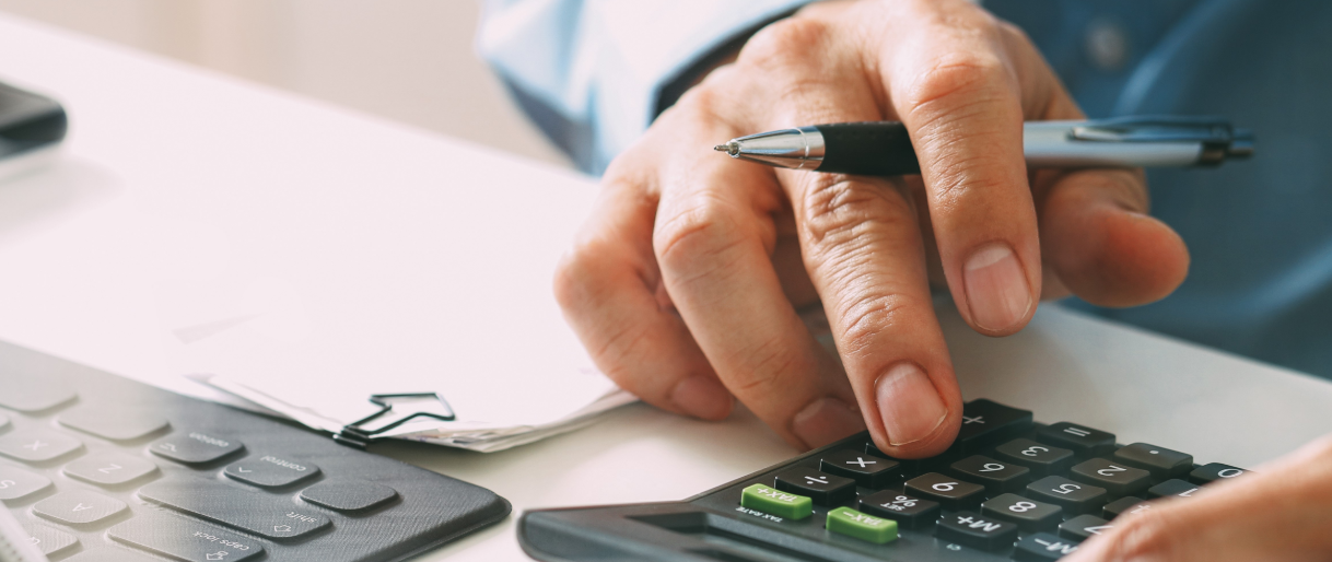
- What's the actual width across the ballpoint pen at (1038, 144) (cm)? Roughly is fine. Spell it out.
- One centimetre.
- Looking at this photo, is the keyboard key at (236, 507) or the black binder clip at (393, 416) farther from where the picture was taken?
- The black binder clip.
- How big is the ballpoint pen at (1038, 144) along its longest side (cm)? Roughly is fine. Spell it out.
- Fourteen centimetres.
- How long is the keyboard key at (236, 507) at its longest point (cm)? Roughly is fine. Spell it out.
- Four centimetres.
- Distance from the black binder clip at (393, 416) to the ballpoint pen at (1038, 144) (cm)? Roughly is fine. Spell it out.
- Seventeen centimetres.
